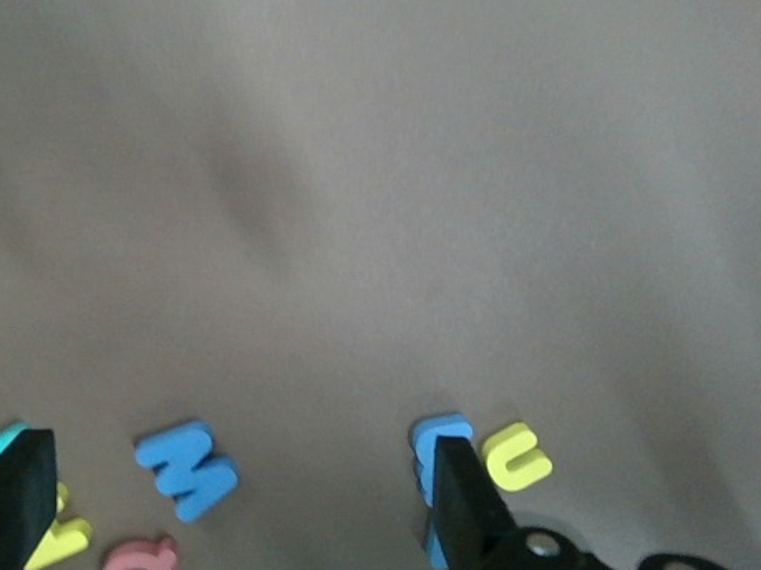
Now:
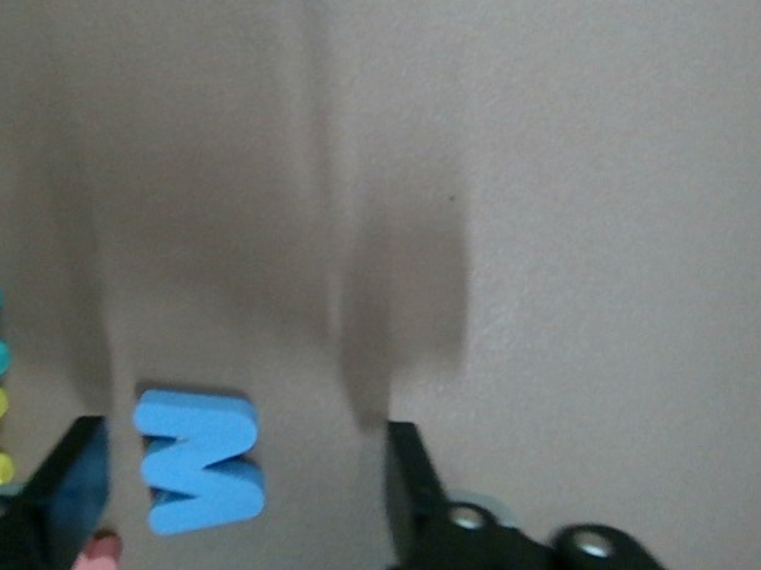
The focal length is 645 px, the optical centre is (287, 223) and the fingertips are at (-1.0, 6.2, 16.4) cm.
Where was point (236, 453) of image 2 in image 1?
[207, 453]
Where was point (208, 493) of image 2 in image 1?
[202, 485]
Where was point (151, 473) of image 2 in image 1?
[163, 487]
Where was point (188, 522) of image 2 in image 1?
[200, 507]
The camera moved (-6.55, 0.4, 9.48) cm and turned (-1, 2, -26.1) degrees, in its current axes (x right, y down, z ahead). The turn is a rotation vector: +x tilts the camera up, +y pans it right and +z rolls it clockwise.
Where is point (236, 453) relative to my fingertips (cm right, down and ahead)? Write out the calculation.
In image 1: (207, 453)
Lens distortion: small
With the camera's turn undone = (207, 453) rotated by (1, -2, 26.1) degrees = (94, 379)
Parallax in x = 94 - 236 = -142 px
Pixels from centre = 94 - 287 = -193 px
Depth = (focal length * move right - pixels from centre * move ahead) / parallax = (645 * (-6.55) - (-193) * 9.48) / (-142) = (-4224.75 - (-1829.64)) / (-142) = -2395.11 / (-142) = 16.9 cm
Right of the camera = (x - centre x) * depth / focal length = (236 - 287) * 16.9 / 645 = -1.3 cm
Down from the camera = (y - centre y) * depth / focal length = (453 - 223) * 16.9 / 645 = 6.0 cm
Offset = (right, down, depth) - fingertips = (-1.3, 6.0, 16.9) - (-1.0, 6.2, 16.4) = (-0.3, -0.2, 0.5) cm
If I closed now, would that point be between the fingertips? yes
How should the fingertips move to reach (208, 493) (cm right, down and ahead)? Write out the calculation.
In image 1: (202, 485)
Lens distortion: small
With the camera's turn undone = (202, 485) rotated by (1, -2, 26.1) degrees = (76, 405)
Parallax in x = 76 - 208 = -132 px
Pixels from centre = 76 - 287 = -211 px
Depth = (focal length * move right - pixels from centre * move ahead) / parallax = (645 * (-6.55) - (-211) * 9.48) / (-132) = (-4224.75 - (-2000.28)) / (-132) = -2224.47 / (-132) = 16.9 cm
Right of the camera = (x - centre x) * depth / focal length = (208 - 287) * 16.9 / 645 = -2.1 cm
Down from the camera = (y - centre y) * depth / focal length = (493 - 223) * 16.9 / 645 = 7.1 cm
Offset = (right, down, depth) - fingertips = (-2.1, 7.1, 16.9) - (-1.0, 6.2, 16.4) = (-1.1, 0.9, 0.5) cm
If I closed now, would that point be between the fingertips? yes
